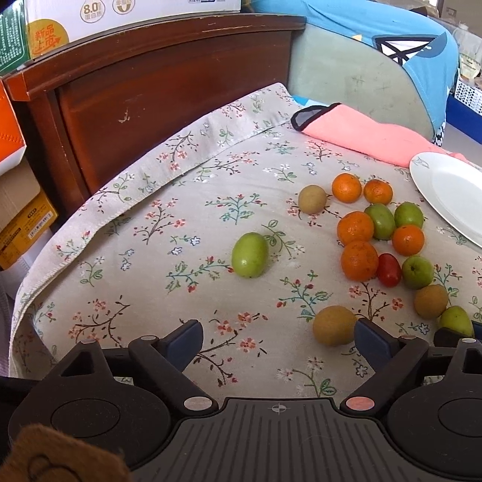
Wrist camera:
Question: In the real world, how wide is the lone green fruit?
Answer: I'd estimate 1.1 inches.

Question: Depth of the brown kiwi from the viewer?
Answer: Looks like 6.7 inches.

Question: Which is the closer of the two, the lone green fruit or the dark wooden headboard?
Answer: Pretty sure it's the lone green fruit.

